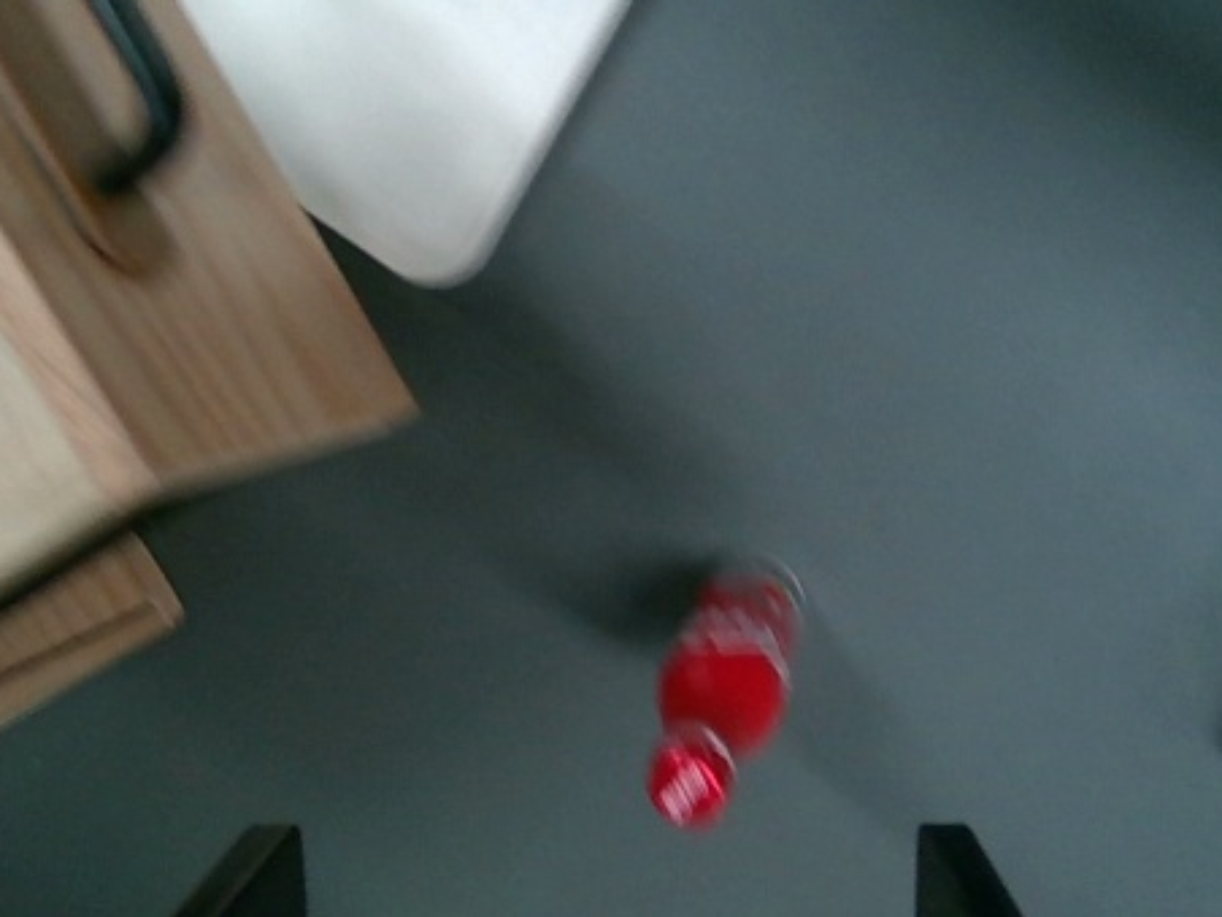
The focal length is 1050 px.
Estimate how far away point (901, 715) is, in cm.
53.5
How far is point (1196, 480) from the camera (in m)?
0.478
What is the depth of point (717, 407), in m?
0.516
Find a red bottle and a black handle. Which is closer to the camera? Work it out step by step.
Red bottle: at (725, 669), depth ≈ 41.3 cm
Black handle: at (139, 47), depth ≈ 27.5 cm
Compare the depths: 27.5 < 41.3
Closer to the camera: black handle
